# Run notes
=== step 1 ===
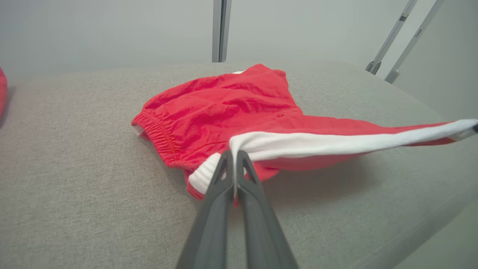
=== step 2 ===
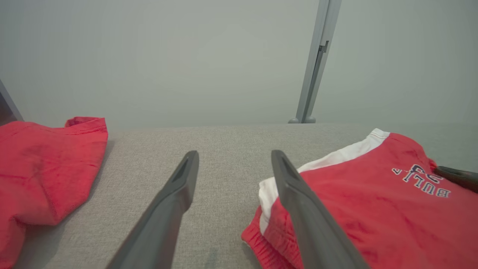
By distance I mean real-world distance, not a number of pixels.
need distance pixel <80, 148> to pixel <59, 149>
26 mm
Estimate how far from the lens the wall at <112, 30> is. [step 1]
566 mm
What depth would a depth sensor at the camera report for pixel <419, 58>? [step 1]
918 mm
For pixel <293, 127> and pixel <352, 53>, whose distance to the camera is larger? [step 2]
pixel <352, 53>
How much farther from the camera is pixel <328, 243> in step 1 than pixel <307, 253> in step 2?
126 mm
